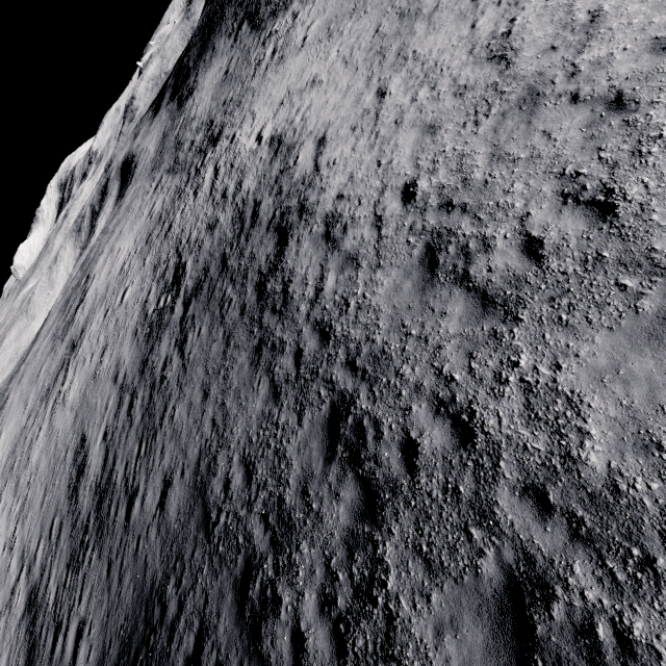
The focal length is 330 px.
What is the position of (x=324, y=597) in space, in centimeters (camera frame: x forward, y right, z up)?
(606, -16, -482)

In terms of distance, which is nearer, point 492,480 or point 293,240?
point 492,480

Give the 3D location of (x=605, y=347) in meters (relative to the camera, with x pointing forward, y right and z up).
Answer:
(4.53, 3.70, -0.19)

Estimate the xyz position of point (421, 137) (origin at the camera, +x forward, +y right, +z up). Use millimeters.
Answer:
(9039, 2415, 5296)

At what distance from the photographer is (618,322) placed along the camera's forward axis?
178 inches

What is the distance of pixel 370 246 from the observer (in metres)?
8.60

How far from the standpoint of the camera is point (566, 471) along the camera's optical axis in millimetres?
4293

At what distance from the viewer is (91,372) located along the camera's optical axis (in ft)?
76.6

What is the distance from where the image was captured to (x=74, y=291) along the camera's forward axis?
4381cm

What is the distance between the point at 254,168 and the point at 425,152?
1131 cm

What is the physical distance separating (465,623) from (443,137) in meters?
9.76

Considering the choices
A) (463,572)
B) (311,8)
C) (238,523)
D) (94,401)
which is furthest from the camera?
(311,8)

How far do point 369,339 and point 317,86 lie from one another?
14969 mm

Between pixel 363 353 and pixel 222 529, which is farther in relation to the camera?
pixel 222 529

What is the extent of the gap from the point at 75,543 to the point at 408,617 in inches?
727

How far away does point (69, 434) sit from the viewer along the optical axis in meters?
21.9

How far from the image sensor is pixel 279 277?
36.4 ft

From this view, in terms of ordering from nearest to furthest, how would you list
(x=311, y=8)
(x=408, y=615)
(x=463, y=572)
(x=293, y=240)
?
(x=463, y=572), (x=408, y=615), (x=293, y=240), (x=311, y=8)

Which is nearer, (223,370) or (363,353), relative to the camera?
(363,353)

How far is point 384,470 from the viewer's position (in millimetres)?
6082

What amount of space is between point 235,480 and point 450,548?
237 inches

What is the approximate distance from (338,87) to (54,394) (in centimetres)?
3090

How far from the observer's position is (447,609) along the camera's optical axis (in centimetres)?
468
